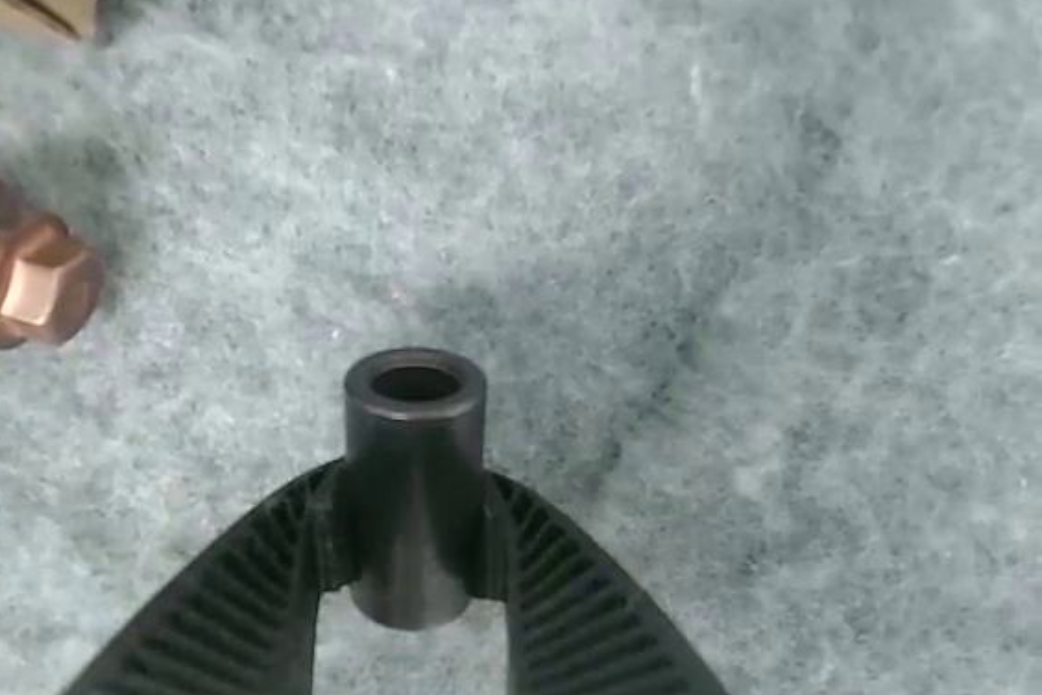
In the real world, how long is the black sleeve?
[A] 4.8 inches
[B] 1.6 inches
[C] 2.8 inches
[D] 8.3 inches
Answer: B
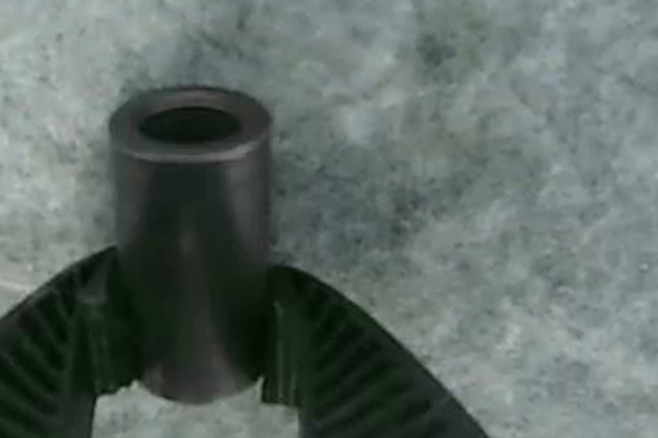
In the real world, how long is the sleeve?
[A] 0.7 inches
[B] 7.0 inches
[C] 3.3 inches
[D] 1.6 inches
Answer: D
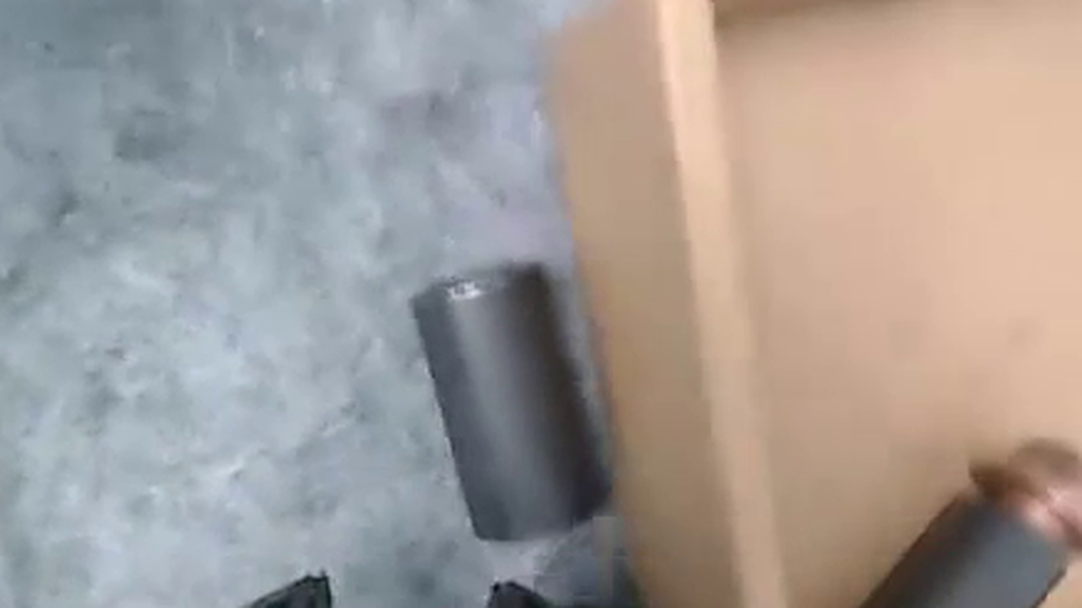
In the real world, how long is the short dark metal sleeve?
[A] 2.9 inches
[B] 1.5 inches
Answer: B
